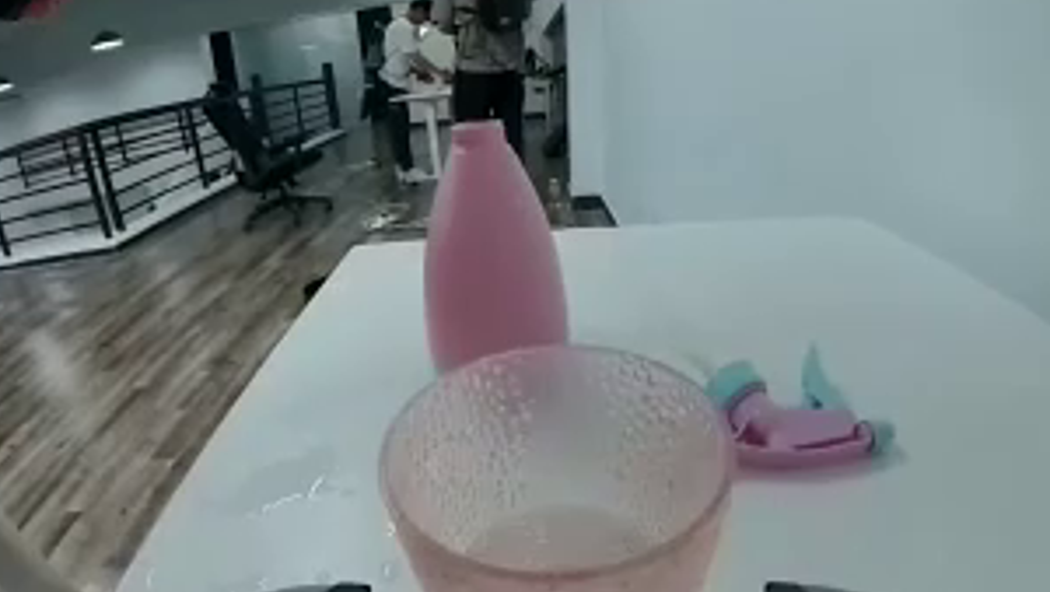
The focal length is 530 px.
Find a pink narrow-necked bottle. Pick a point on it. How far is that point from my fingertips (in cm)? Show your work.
Where the fingertips would meet: pixel (521, 581), depth ≈ 10.7 cm
Pink narrow-necked bottle: pixel (491, 250), depth ≈ 26.6 cm
Forward = object depth - fingertip depth = 26.6 - 10.7 = 15.9 cm
Right of the fingertips ≈ -2.5 cm
Down from the fingertips ≈ -9.4 cm
Total distance = √(forward² + right² + down²) = √(15.9² + (-2.5)² + (-9.4)²) = 18.6 cm
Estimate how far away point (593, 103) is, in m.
3.203
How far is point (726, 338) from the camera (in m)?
0.360
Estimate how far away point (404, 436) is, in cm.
12.5
